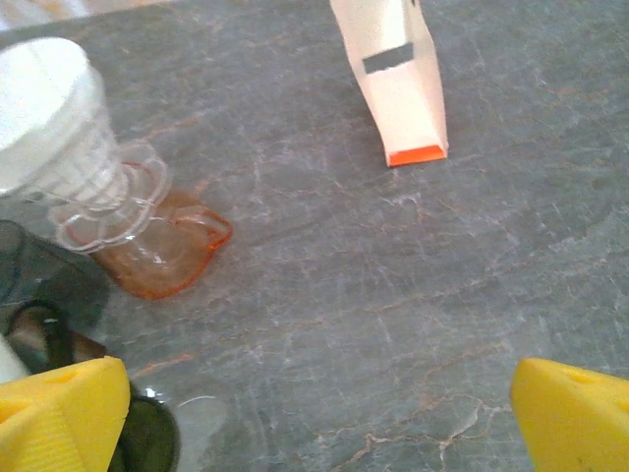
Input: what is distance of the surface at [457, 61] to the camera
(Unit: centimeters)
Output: The surface at [457, 61] sits about 40 centimeters away.
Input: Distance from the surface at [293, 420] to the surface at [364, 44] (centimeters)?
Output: approx 30 centimeters
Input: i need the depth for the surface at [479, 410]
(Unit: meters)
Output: The depth is 0.26 meters.
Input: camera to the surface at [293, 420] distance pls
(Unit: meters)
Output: Around 0.28 meters.
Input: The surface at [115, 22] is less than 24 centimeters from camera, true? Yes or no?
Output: no
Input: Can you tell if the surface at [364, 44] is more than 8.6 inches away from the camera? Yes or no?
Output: yes
